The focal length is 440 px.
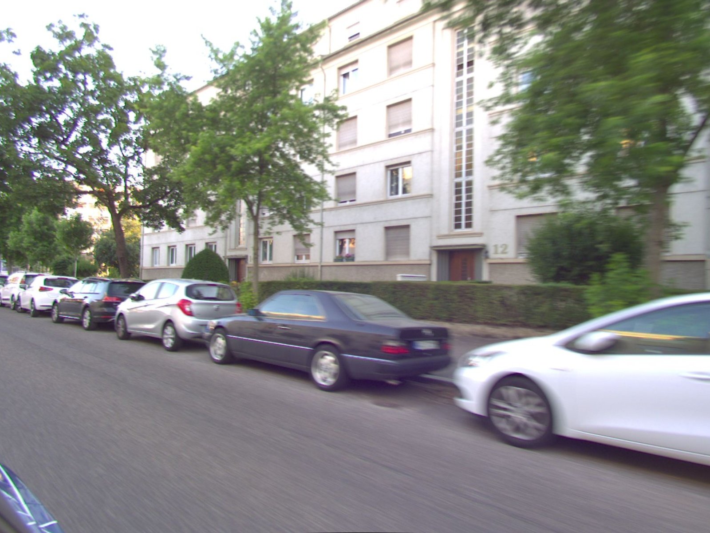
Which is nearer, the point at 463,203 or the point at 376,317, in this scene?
the point at 376,317

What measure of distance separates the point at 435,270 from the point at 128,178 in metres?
15.3

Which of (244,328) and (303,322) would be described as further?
(244,328)

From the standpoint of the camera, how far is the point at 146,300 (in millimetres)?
10197

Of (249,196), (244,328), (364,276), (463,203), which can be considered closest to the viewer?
(244,328)

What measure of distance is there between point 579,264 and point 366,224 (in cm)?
1313

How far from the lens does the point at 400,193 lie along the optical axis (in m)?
21.9

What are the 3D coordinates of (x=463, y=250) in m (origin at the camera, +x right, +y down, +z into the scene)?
(4.80, -0.67, 19.54)

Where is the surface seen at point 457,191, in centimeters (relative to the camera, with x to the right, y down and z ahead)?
(508, -358, 2175)

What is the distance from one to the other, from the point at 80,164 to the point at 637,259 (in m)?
21.5

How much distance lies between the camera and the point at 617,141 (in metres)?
5.44

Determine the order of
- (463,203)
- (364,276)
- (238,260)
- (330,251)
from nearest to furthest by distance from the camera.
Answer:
(463,203), (364,276), (330,251), (238,260)

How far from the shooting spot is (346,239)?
24.1m

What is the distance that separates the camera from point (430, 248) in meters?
20.0

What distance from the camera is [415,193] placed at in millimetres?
21004

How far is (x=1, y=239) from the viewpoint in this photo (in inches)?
1637

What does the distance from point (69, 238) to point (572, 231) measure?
3053 centimetres

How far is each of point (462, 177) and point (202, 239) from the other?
22.1 metres

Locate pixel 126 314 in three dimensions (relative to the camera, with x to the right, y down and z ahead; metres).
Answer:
(-5.32, 1.08, 10.45)

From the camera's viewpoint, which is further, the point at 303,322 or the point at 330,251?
the point at 330,251

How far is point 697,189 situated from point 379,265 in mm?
12990

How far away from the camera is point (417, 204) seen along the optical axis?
68.4ft

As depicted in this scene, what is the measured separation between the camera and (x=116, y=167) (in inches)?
869
